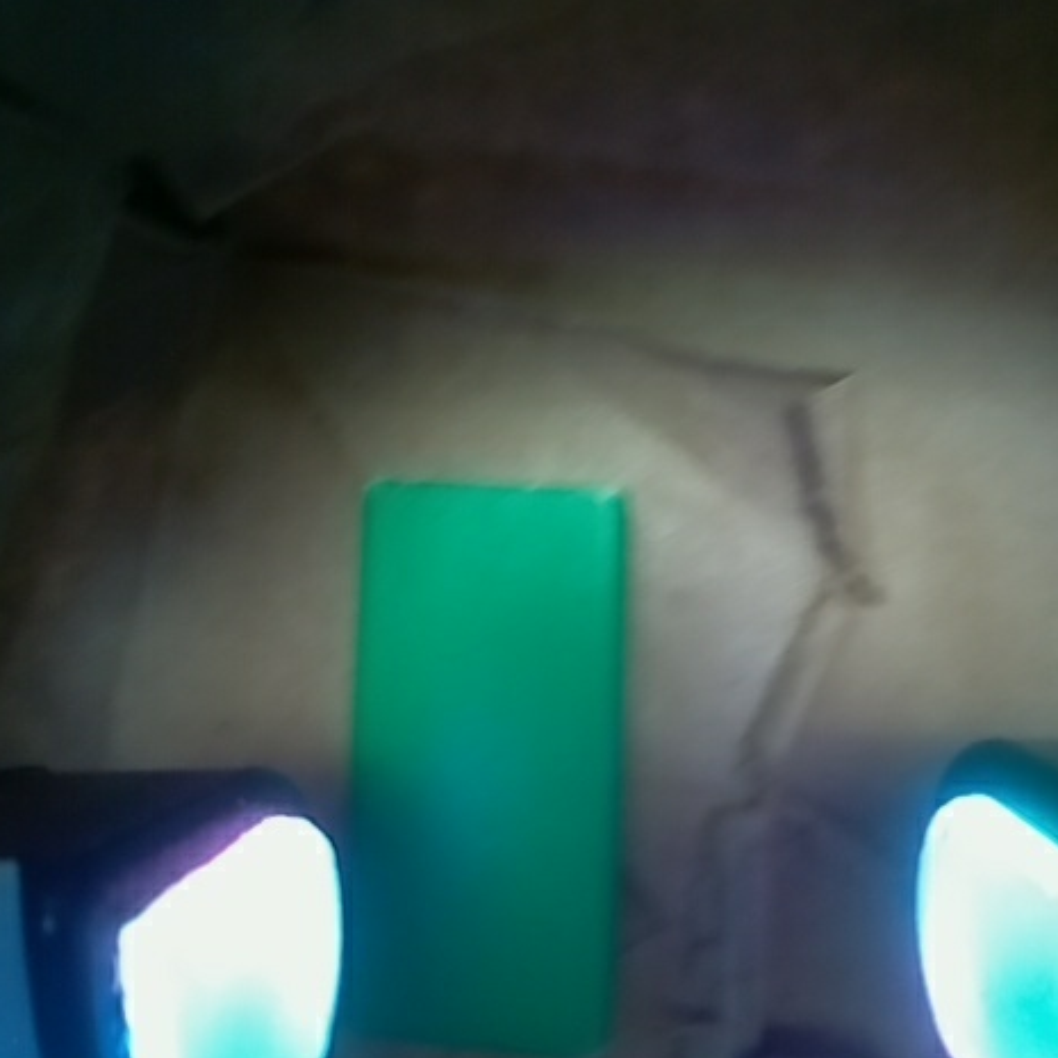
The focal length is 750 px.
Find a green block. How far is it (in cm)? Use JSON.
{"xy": [492, 624], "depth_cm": 9.7}
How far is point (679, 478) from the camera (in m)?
0.099
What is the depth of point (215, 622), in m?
0.103
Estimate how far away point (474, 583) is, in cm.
9.7
